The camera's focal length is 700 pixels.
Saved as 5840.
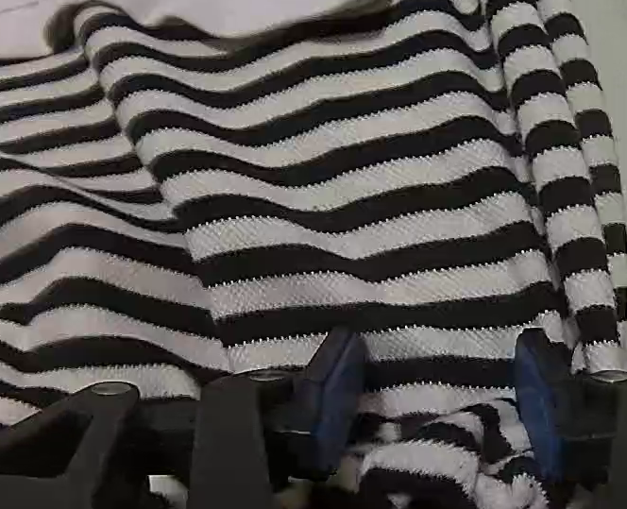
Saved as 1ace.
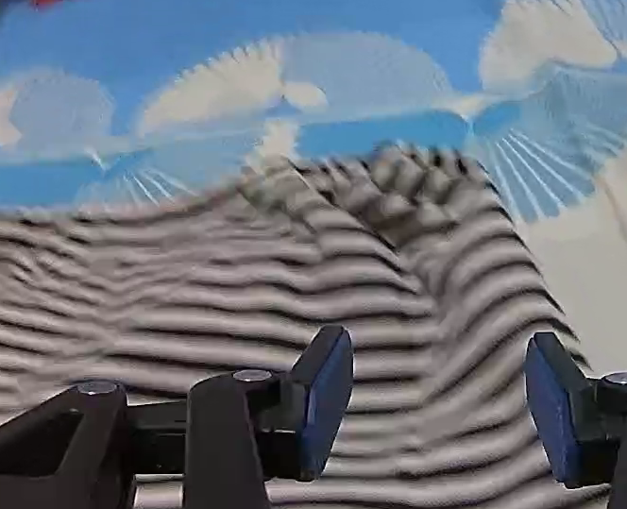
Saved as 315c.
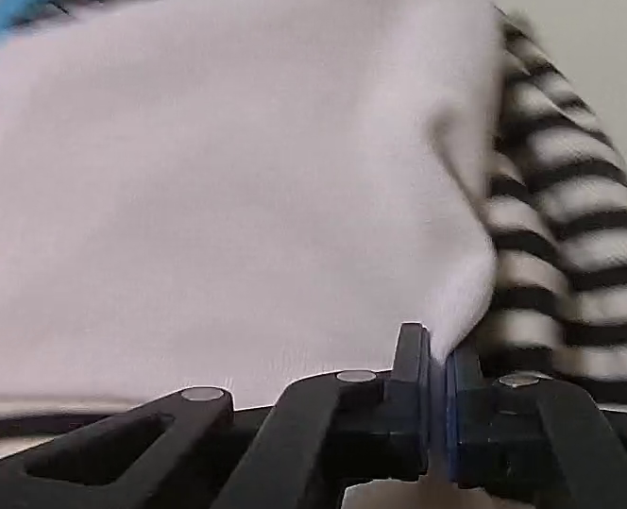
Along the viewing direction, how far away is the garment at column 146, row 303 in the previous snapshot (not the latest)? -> roughly 0.354 m
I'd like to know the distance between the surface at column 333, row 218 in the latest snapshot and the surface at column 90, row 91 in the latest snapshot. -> roughly 0.086 m
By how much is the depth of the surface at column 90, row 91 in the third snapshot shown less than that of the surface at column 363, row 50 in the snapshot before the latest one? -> 0.450 m
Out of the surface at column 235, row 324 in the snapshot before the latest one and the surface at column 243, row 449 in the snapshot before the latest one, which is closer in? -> the surface at column 243, row 449 in the snapshot before the latest one
